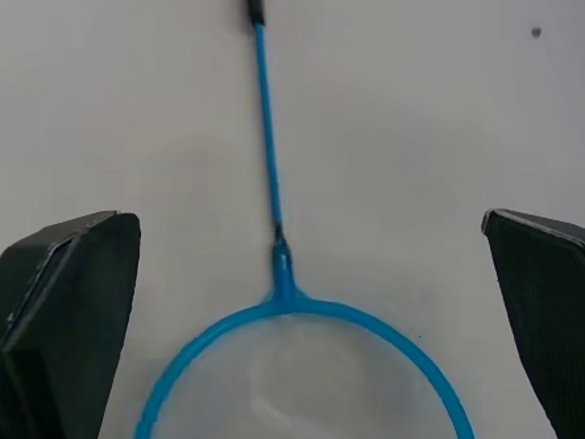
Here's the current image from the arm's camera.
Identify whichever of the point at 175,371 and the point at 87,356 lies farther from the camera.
point at 175,371
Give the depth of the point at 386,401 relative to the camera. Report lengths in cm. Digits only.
11.5
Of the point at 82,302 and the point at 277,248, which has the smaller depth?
point at 82,302
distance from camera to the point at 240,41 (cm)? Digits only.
13.5
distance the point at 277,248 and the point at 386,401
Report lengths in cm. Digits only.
4.3
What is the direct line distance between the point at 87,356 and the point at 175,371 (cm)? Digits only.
4.4
